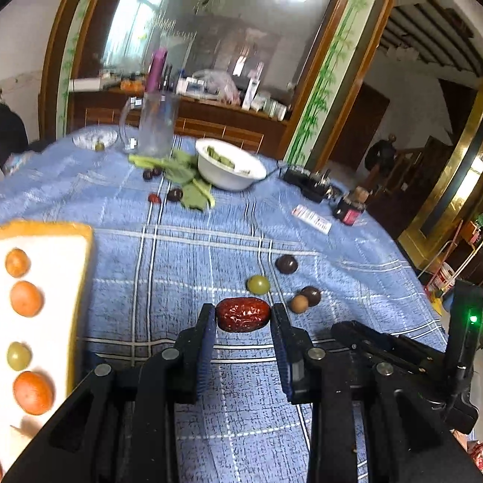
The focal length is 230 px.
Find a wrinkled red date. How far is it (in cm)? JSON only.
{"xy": [243, 315], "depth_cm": 11.3}
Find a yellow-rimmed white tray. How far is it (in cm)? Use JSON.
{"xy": [87, 260], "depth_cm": 17.5}
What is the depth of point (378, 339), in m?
0.198
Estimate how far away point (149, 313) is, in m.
0.202
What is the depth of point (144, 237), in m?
0.269
